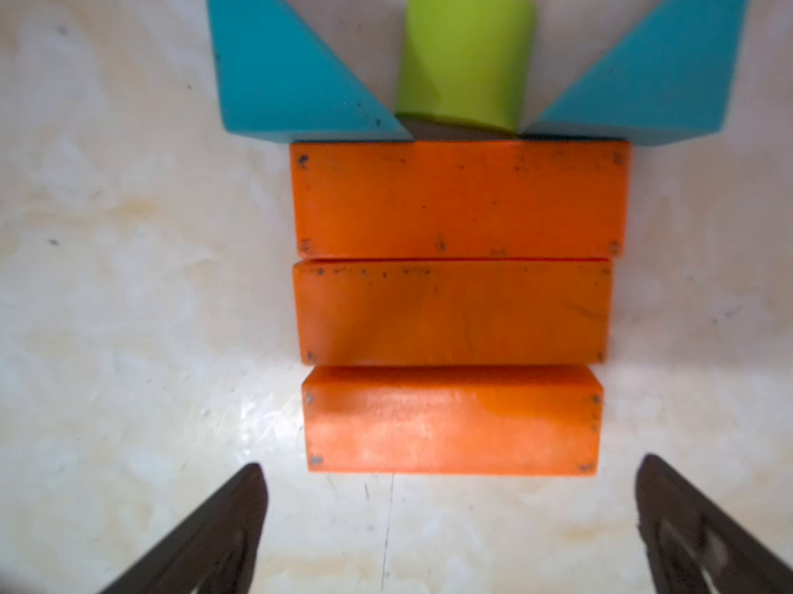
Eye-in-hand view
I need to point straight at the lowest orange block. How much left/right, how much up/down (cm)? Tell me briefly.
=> Move 0.2 centimeters right and 0.3 centimeters up to align with the lowest orange block.
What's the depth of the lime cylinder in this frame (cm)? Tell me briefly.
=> Looks like 9.4 centimeters.
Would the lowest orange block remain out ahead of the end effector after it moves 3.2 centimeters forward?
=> No.
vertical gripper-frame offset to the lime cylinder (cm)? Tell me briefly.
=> It's 9.1 centimeters up.
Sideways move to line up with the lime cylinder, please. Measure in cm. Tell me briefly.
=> About 0.5 centimeters right.
